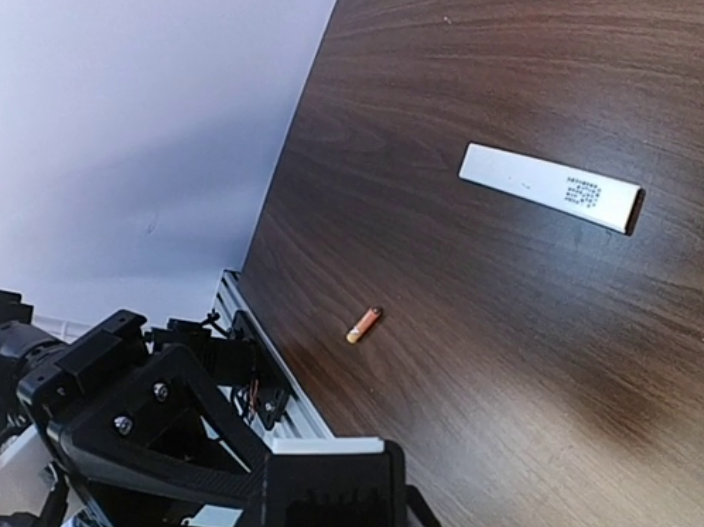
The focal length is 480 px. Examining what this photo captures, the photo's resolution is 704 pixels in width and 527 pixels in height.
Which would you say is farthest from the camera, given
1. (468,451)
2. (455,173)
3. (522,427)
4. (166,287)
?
(166,287)

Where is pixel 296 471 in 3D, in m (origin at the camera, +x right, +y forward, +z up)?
(-0.009, 0.072, -0.034)

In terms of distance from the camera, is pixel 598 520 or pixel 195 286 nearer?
pixel 598 520

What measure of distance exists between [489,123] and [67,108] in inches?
21.91

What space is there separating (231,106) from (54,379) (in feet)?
1.956

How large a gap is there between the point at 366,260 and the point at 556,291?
0.210 metres

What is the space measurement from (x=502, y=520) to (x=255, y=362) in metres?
0.389

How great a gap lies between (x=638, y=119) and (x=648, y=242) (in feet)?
0.249

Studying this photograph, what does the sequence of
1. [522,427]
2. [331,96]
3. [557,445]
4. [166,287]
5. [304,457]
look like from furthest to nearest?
[166,287] → [331,96] → [522,427] → [557,445] → [304,457]

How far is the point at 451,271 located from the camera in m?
0.362

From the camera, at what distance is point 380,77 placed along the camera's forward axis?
49.0 cm

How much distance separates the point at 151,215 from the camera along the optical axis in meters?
0.683

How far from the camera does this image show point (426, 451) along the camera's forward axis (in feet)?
1.135

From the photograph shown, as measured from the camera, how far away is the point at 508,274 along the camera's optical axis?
12.45 inches

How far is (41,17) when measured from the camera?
19.49 inches

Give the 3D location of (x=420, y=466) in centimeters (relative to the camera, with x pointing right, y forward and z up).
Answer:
(5.4, 34.7, -15.7)

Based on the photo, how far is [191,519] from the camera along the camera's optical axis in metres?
0.177

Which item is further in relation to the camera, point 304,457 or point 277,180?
point 277,180

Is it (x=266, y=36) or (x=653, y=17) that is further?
(x=266, y=36)

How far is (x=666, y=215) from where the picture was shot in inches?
8.93

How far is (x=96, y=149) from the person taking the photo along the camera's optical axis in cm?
60.5

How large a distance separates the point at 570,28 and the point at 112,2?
0.575 metres

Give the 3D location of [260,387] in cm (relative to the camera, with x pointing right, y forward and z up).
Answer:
(-11.2, 57.5, -15.5)
